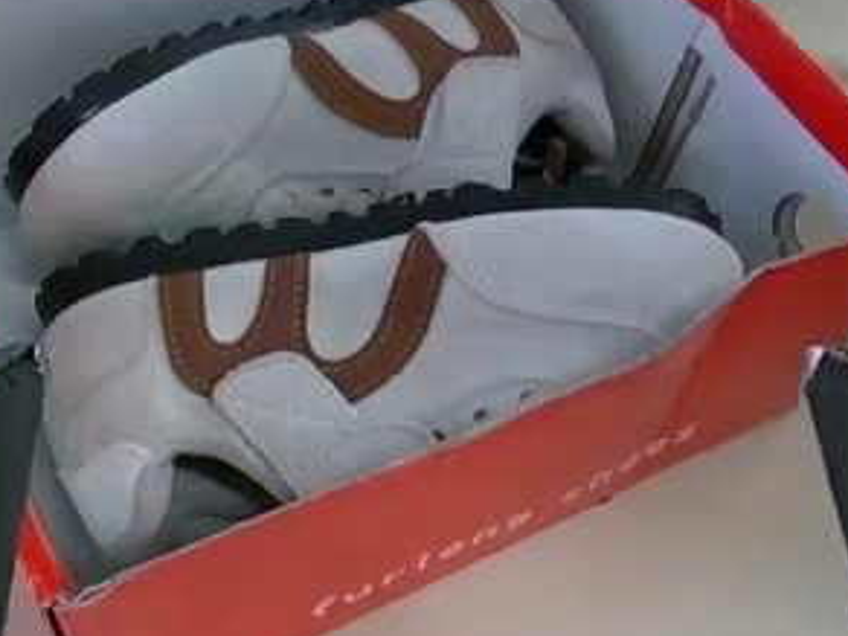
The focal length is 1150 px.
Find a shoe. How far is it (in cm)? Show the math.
Position in the image: (408, 82)
Edge pixels: (12, 189), (581, 46)
Size in pixels = √((581 - 12)² + (189 - 46)²) = 587 px
Real size ≈ 14.2 cm
Distance = focal length · real size / size in pixels = 1150 · 14.2 / 587 = 27.8 cm
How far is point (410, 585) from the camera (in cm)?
24.5
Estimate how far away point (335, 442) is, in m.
0.223
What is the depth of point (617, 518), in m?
0.261
